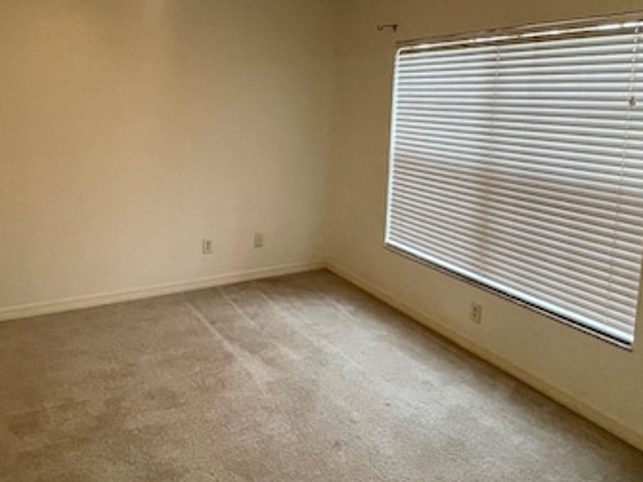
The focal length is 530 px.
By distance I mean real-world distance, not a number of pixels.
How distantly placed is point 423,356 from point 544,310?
2.46 feet

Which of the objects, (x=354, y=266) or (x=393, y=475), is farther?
(x=354, y=266)

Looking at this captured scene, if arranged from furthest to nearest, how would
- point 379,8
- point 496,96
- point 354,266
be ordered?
1. point 354,266
2. point 379,8
3. point 496,96

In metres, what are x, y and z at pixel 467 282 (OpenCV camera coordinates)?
(0.89, 0.23, 3.25)

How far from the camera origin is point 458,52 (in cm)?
311

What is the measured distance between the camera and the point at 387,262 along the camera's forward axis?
155 inches

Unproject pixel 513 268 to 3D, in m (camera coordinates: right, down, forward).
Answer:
(1.07, 0.13, 2.95)

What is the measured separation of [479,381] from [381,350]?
58 cm

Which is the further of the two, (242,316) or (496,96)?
(242,316)

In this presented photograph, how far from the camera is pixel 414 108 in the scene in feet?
11.6

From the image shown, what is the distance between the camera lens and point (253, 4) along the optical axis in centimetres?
378

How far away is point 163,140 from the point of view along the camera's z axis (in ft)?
12.2

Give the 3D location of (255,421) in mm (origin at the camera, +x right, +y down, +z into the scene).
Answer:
(-301, 804, 2555)

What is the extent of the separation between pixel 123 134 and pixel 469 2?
243cm

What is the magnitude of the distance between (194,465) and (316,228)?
2.58m

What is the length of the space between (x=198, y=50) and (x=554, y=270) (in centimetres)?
276

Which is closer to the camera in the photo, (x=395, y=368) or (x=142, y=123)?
(x=395, y=368)

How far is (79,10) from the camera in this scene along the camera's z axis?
127 inches

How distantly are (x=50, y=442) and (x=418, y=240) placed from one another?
237 cm

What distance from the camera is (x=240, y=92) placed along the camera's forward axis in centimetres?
392

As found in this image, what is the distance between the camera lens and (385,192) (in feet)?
12.7

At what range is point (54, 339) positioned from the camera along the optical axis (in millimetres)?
3275

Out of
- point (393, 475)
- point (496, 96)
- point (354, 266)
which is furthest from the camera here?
point (354, 266)
